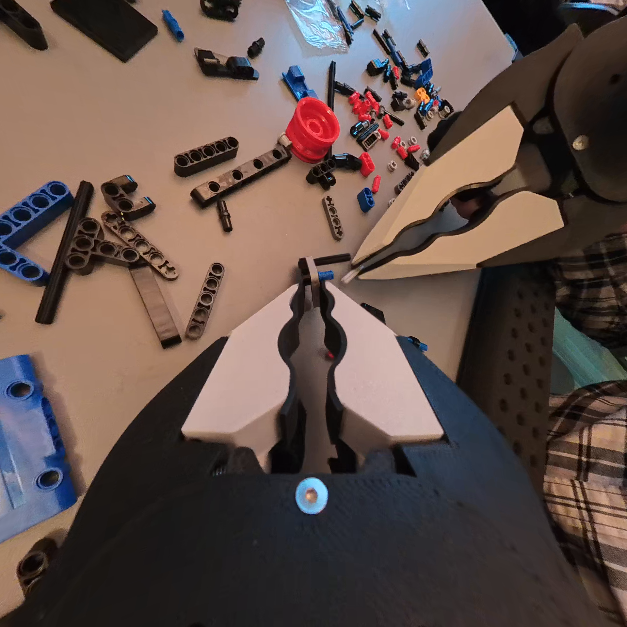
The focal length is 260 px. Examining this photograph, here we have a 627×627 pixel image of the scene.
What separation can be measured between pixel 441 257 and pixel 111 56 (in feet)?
0.65

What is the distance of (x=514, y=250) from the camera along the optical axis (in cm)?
13.5

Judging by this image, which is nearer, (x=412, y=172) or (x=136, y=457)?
(x=136, y=457)

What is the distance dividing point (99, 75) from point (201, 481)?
0.19 metres

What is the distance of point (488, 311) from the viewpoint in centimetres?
22.5

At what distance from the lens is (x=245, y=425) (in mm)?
65

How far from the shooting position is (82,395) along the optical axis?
104 millimetres

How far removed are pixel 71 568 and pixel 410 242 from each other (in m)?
0.23

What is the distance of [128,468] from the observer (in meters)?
0.06

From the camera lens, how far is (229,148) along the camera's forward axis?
0.480ft

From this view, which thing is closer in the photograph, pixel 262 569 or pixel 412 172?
pixel 262 569

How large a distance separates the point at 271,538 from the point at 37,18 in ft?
0.74

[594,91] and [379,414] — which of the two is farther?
[594,91]

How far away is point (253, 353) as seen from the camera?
0.09 m

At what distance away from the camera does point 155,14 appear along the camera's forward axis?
0.487 feet

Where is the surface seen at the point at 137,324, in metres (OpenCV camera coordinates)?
(-0.078, 0.005, 0.117)

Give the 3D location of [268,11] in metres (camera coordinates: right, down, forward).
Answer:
(-0.032, -0.217, 0.189)

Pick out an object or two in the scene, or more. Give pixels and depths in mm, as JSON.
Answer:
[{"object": "small assembly", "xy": [314, 276], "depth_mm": 140}, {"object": "grey table", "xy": [102, 102], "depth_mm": 127}, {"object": "thin whitish axle", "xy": [347, 278], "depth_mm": 161}, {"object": "blue panel", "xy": [27, 434], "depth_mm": 90}, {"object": "black perforated mat", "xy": [508, 356], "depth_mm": 216}, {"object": "black axle", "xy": [330, 260], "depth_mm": 163}]
